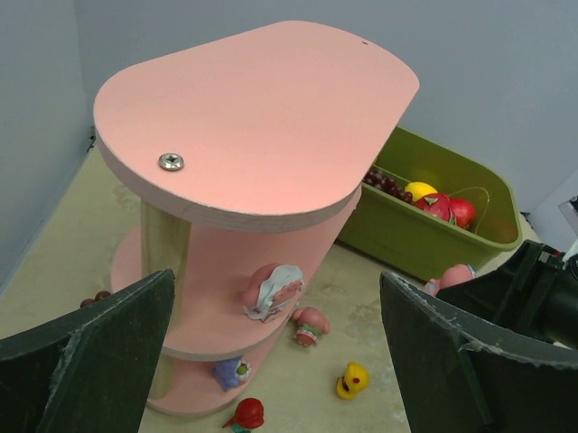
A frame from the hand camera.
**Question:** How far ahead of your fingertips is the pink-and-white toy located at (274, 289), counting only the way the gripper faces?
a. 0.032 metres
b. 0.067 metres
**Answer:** b

